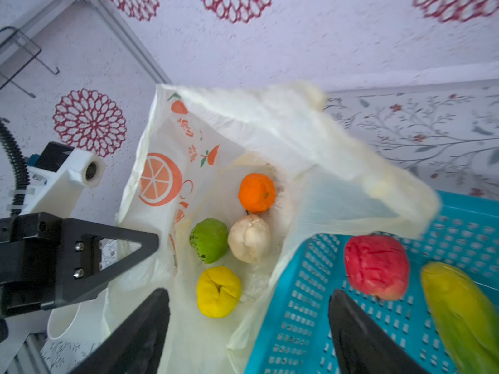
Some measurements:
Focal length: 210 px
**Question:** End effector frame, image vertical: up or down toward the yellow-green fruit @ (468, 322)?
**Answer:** down

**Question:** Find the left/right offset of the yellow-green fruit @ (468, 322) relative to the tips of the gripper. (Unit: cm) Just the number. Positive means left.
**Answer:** -20.4

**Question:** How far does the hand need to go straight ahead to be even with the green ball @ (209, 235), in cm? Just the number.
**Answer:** 22.0

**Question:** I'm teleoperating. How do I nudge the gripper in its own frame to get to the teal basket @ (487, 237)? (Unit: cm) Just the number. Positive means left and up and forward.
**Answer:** [-22.8, -4.6, 9.1]

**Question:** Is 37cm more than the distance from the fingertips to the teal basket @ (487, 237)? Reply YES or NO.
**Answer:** YES

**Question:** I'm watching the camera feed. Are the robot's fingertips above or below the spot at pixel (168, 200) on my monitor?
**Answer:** below

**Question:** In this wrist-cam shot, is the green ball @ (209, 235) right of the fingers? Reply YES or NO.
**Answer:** NO

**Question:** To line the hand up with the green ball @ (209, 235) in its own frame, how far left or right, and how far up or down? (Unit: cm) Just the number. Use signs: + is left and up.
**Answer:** [6.6, -15.0]

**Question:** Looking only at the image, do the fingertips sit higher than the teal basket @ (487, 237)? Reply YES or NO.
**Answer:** NO

